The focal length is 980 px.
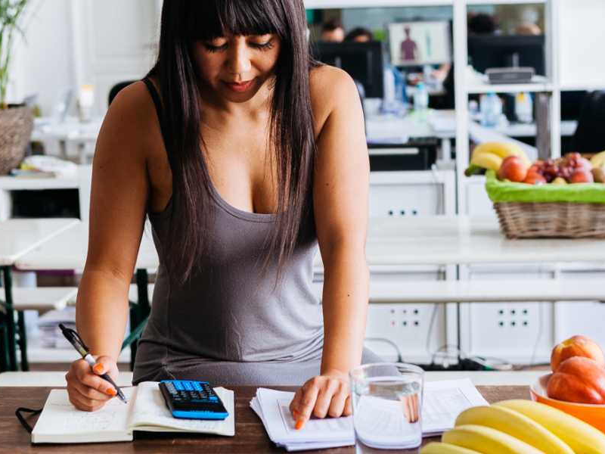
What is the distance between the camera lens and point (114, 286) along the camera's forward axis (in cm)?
151

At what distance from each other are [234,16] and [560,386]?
2.18ft

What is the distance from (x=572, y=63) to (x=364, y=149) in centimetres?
234

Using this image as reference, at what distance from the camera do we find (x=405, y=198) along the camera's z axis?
144 inches

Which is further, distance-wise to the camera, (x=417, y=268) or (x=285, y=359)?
(x=417, y=268)

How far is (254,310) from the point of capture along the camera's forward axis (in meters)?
1.55

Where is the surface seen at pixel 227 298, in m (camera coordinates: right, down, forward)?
(-0.12, 0.11, 1.55)

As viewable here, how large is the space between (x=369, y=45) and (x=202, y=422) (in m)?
3.02

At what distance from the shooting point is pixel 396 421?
1.02 meters

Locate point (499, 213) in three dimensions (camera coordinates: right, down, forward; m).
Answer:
(0.49, -0.03, 2.47)

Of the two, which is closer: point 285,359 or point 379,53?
point 285,359

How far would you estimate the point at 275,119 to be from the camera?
1.58 meters

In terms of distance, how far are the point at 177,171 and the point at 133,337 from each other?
1.32 metres

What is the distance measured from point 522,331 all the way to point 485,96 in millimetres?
1183

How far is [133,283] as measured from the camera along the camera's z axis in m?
3.83

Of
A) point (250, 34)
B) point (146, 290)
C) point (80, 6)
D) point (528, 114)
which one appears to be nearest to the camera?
point (250, 34)

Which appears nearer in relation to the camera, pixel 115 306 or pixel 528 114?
pixel 115 306

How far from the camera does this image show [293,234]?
1.55 m

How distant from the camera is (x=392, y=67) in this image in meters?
4.87

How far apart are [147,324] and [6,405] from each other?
0.39 metres

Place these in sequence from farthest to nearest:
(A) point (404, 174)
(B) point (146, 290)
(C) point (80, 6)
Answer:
(C) point (80, 6) → (A) point (404, 174) → (B) point (146, 290)

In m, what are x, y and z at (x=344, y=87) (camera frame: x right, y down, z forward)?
(0.07, -0.23, 1.61)

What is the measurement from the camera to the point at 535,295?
120 inches
